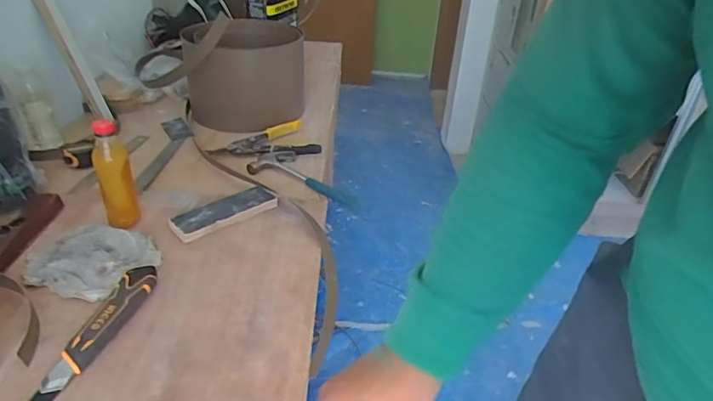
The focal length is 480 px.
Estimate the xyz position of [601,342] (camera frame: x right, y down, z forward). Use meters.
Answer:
(0.229, 0.133, 0.450)

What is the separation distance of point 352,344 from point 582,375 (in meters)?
1.008

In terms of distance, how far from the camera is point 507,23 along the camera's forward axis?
1.892 metres

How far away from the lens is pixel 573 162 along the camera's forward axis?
0.341 m

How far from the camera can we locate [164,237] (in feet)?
2.497

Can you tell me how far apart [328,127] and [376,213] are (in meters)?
0.873

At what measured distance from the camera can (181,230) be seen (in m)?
0.773

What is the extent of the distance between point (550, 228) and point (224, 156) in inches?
31.04

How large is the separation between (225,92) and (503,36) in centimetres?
121.4

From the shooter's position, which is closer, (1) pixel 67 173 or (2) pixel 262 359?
(2) pixel 262 359

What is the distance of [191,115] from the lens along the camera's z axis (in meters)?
1.213

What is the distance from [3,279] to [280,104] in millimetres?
891

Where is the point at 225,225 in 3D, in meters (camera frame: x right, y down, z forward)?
(-0.218, 0.042, 0.806)

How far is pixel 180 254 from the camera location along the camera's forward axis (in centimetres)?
73.9

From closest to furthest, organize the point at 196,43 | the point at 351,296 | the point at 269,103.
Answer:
the point at 196,43
the point at 269,103
the point at 351,296

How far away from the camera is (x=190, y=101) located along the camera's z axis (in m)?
1.210

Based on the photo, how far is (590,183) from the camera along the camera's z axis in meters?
0.354

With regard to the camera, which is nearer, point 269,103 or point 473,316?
point 473,316

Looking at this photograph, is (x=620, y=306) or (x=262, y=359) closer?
(x=620, y=306)

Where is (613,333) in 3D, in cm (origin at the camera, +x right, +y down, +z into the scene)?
(23.4, 12.1, 43.8)

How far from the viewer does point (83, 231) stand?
75.7cm

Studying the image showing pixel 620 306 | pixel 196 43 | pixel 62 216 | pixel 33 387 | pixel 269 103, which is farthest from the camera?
pixel 269 103

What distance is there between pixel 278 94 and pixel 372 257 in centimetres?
68.9
